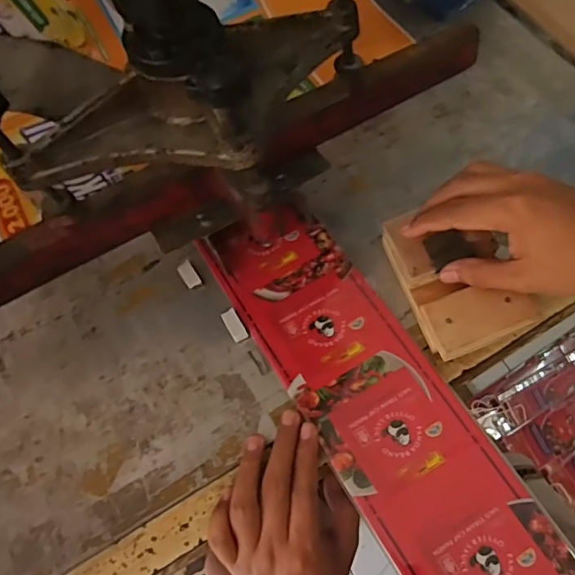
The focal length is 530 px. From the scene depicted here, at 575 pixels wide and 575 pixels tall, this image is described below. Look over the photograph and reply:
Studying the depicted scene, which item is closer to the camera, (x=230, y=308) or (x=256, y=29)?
(x=256, y=29)

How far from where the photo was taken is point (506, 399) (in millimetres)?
1149

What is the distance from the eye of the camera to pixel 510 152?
0.50m

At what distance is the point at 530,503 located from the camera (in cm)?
32.8

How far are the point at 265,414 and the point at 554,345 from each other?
117.8cm

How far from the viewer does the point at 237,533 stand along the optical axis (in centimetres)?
35.8

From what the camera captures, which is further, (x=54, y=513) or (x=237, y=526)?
(x=54, y=513)

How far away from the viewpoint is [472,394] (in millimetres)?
1255

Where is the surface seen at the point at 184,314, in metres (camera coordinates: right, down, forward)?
(-0.081, 0.027, 0.464)

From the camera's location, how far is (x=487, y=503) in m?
0.34

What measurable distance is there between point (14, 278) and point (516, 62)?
1.703 feet

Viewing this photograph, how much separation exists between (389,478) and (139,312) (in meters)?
0.26

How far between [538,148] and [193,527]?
45.1cm

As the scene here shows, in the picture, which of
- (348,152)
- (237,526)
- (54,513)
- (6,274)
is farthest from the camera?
(348,152)

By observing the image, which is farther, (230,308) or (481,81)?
(481,81)

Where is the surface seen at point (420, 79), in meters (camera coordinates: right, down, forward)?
(0.124, -0.182, 0.489)

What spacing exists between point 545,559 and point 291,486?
18.2 cm

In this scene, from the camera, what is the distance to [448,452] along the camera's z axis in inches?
14.10

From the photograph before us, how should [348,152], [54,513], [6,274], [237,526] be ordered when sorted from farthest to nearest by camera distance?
1. [348,152]
2. [6,274]
3. [54,513]
4. [237,526]

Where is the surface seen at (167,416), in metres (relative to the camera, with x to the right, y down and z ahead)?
(-0.089, 0.103, 0.420)

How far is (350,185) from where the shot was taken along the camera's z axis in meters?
0.51

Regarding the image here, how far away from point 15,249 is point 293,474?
0.866ft

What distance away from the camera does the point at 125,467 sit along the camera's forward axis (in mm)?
404
